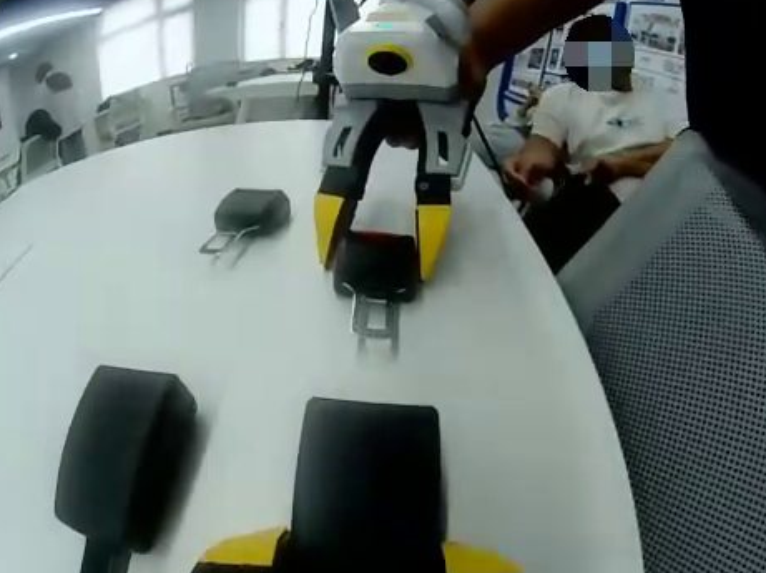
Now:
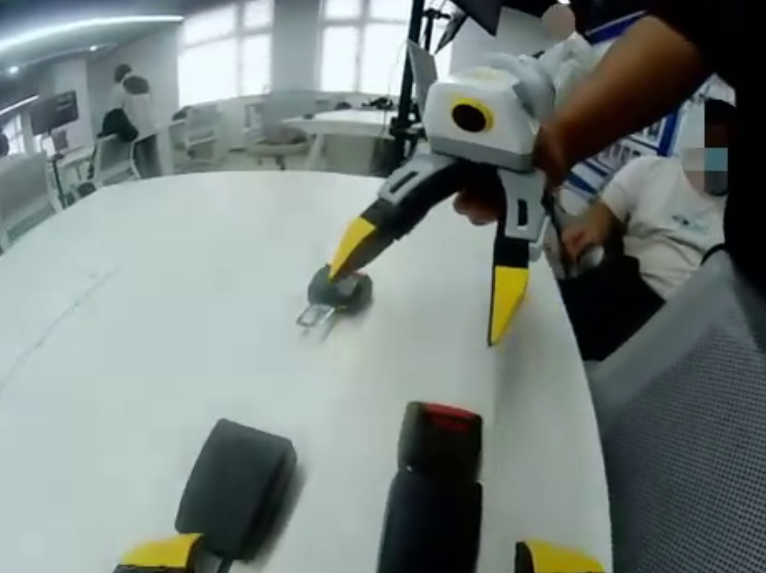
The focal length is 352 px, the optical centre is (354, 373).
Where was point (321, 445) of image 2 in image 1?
[229, 383]
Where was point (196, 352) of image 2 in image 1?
[94, 307]
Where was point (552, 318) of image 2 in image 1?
[502, 223]
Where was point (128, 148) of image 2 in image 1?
[53, 147]
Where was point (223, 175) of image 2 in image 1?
[139, 145]
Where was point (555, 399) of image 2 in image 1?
[522, 301]
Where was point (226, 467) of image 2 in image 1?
[102, 422]
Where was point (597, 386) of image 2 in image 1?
[569, 289]
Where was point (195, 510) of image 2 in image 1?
[71, 490]
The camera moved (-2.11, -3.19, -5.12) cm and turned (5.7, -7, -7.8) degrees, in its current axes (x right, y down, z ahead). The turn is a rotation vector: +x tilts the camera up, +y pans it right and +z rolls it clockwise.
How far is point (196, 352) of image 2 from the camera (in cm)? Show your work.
Same point in image 1: (94, 307)
Lens distortion: too large to triangulate
Estimated depth ≈ 27.5 cm
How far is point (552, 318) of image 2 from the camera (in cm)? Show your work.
Same point in image 1: (502, 223)
Lens distortion: too large to triangulate
Estimated depth ≈ 34.4 cm
